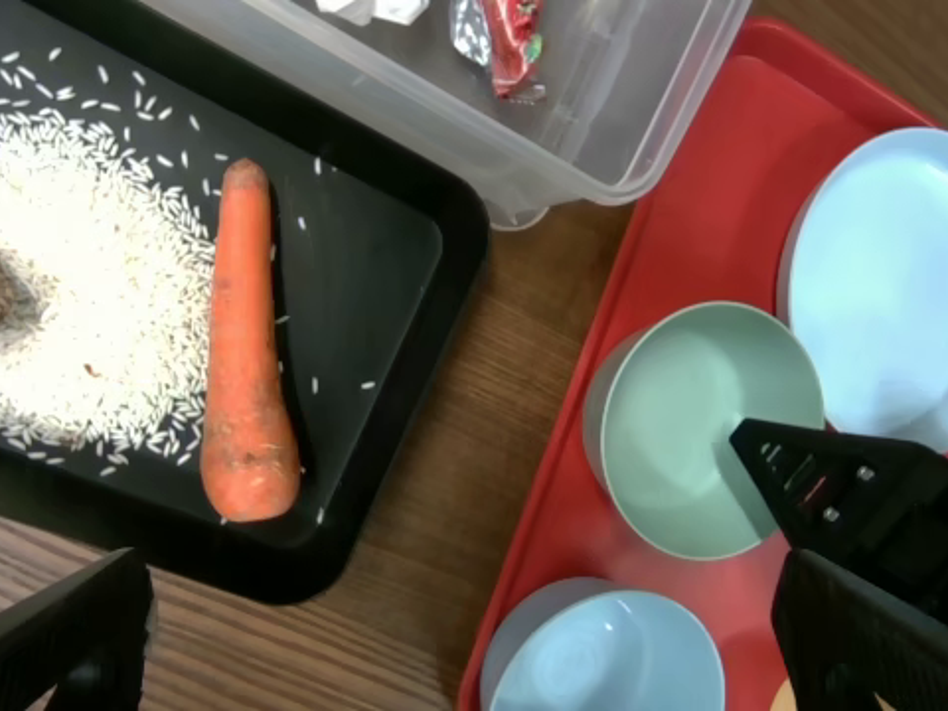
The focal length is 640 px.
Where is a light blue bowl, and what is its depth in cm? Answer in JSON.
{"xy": [601, 648], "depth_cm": 33.1}
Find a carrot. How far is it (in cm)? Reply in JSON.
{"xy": [251, 465], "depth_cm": 24.4}
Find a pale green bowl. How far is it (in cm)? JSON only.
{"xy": [708, 372], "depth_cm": 34.0}
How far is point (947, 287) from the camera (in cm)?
38.4
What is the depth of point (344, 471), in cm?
29.3
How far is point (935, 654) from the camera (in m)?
0.065
